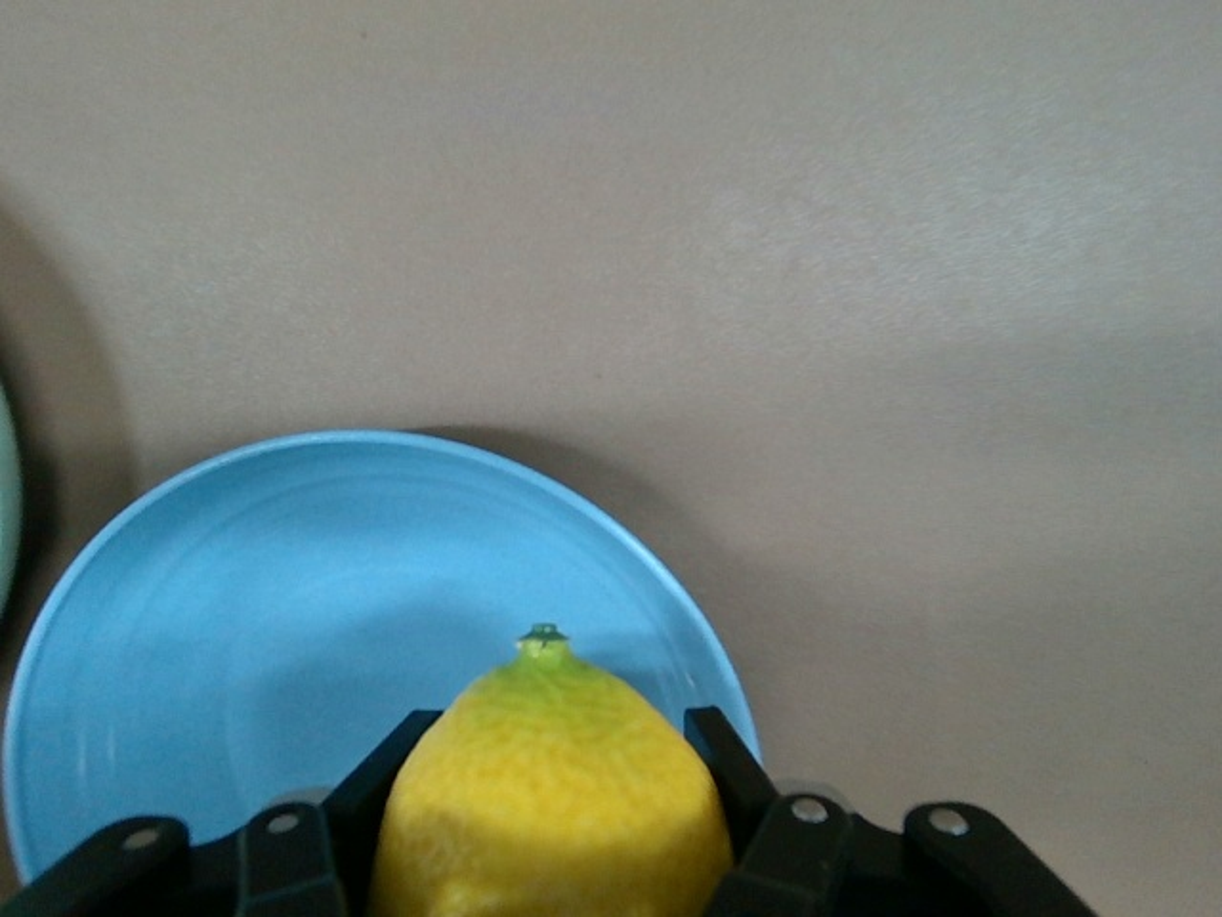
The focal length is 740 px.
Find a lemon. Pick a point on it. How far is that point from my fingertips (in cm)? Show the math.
Where the fingertips would meet: at (566, 730), depth ≈ 16.4 cm
Lemon: at (554, 797), depth ≈ 10.4 cm
Forward = object depth - fingertip depth = 10.4 - 16.4 = -6.0 cm
Right of the fingertips ≈ 0.2 cm
Down from the fingertips ≈ -1.2 cm
Straight-line distance = √(forward² + right² + down²) = √((-6.0)² + 0.2² + (-1.2)²) = 6.1 cm
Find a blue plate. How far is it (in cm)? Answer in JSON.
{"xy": [312, 587], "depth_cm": 20.2}
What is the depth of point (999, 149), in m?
0.19
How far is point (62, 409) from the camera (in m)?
0.21
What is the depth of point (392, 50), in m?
0.19
